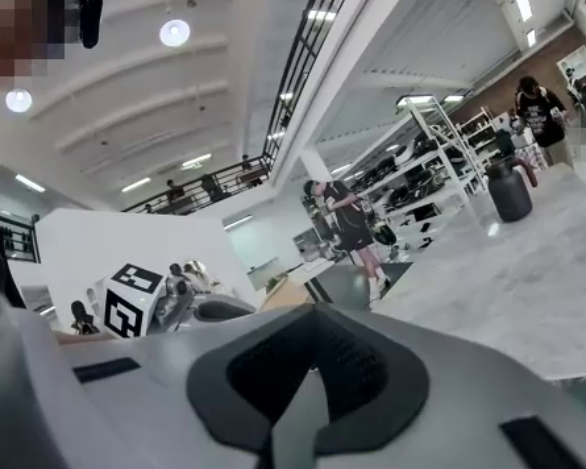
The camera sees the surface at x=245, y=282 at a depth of 373 centimetres.
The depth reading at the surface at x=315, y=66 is 189 centimetres.
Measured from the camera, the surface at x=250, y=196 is 525 centimetres away.
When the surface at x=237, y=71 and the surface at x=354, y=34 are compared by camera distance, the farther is the surface at x=237, y=71.
